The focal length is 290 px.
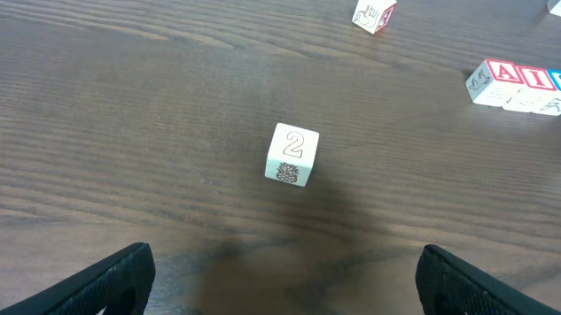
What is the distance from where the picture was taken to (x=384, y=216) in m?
0.205

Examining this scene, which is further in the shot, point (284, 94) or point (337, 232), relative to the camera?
point (284, 94)

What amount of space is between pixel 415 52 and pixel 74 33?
34.0cm

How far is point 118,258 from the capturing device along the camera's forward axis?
7.9 centimetres

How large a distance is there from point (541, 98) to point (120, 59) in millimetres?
386

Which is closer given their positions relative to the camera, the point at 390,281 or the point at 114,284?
the point at 114,284

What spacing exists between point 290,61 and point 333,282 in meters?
0.199

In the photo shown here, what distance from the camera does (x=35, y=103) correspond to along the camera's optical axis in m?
0.221

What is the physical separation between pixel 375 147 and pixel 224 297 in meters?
0.159

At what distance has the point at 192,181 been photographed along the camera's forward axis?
203mm

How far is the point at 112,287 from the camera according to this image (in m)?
0.075

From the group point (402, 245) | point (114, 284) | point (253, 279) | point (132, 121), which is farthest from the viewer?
point (132, 121)

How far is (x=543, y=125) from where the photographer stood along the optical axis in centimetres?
27.2

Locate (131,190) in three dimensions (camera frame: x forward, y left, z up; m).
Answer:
(0.195, 0.101, -0.022)

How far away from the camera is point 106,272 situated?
0.238 feet

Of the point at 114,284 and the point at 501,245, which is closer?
the point at 114,284

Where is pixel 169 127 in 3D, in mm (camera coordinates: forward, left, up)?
(224, 86, 23)

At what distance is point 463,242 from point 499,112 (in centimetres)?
15.1

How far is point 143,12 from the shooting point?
0.292 m

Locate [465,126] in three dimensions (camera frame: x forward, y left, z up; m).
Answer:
(0.260, -0.170, 0.028)

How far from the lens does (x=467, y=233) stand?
20.5cm

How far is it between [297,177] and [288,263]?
2.21 inches

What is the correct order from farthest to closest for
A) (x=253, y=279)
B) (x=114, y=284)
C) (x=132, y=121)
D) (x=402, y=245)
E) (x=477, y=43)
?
(x=477, y=43)
(x=132, y=121)
(x=402, y=245)
(x=253, y=279)
(x=114, y=284)
